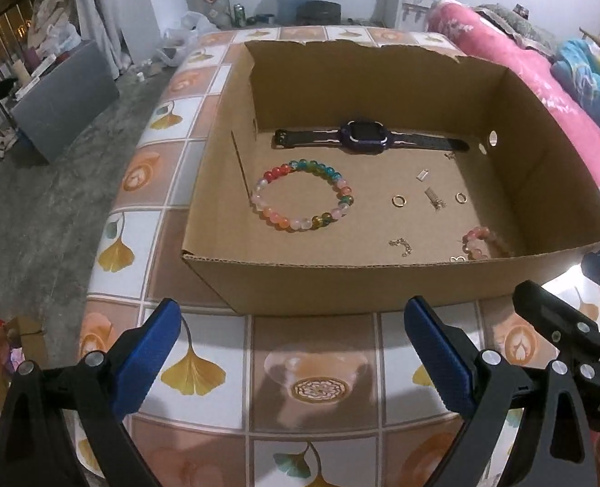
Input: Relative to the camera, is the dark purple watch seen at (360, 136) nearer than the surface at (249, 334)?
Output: No
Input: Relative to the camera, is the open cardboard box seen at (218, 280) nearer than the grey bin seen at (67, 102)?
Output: Yes
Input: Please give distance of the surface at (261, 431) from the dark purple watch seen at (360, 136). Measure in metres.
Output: 0.287 m
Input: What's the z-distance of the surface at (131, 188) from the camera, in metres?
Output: 0.270 m
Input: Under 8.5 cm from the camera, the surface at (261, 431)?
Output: No
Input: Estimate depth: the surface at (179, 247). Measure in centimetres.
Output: 24.0 cm
